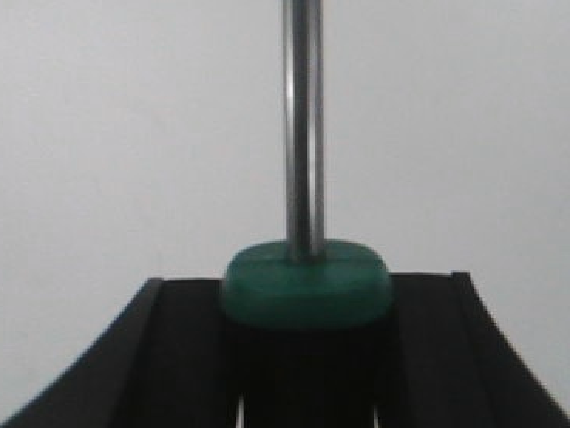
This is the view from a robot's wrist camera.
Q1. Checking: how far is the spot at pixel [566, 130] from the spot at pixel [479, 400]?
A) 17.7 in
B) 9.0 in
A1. B)

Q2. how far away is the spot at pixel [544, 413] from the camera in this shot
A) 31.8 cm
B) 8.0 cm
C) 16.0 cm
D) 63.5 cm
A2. B)

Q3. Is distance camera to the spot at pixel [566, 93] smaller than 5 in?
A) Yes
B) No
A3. B)

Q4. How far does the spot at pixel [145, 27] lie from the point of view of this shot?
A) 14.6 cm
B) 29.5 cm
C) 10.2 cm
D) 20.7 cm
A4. B)

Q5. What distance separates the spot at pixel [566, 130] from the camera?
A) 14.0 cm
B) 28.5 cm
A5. B)

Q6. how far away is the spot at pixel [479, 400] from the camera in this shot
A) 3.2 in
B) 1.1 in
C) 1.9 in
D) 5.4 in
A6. A)

